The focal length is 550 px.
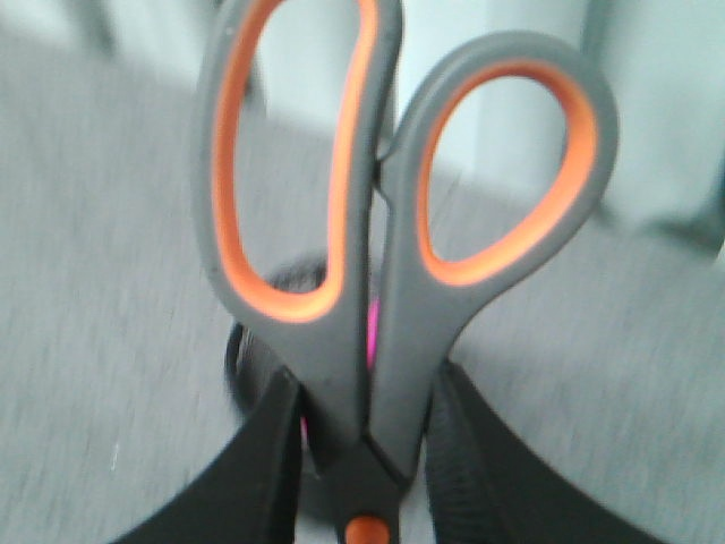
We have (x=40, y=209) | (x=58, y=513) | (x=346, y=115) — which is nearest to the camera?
(x=346, y=115)

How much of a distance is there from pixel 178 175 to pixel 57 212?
87 millimetres

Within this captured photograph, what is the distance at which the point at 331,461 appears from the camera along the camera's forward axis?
0.382ft

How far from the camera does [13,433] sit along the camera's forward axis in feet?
0.971

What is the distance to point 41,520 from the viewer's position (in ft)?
0.883

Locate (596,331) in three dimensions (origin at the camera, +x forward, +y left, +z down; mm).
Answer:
(336, -138, 43)

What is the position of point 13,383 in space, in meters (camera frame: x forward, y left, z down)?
(0.314, 0.199, 0.069)

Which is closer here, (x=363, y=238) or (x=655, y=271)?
(x=363, y=238)

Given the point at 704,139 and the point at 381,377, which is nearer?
the point at 381,377

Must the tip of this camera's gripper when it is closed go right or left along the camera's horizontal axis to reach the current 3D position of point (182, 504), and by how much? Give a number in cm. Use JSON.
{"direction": "left", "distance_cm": 2.3}

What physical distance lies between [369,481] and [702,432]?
0.254 meters

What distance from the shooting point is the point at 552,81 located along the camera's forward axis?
0.106m

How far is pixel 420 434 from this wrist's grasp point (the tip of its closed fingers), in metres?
0.012

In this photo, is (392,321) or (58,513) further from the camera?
(58,513)

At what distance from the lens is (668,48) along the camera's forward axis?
0.339 m

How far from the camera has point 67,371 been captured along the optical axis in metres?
0.319

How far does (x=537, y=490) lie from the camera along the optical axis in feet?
0.228

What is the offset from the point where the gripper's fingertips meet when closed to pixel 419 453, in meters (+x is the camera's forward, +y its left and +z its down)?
(0.005, -0.011, 0.011)

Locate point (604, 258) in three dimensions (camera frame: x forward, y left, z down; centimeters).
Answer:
(37.2, -15.8, -0.1)

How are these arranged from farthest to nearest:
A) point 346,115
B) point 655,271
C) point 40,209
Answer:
point 40,209 → point 655,271 → point 346,115

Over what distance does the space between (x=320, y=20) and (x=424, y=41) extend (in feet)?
0.277

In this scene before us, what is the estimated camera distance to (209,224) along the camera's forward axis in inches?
4.20

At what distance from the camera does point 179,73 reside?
1.639 ft

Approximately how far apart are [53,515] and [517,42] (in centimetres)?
29.5

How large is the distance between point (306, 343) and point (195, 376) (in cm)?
23.0

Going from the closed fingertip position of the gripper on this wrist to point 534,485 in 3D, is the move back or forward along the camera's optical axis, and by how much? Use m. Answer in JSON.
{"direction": "back", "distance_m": 0.047}
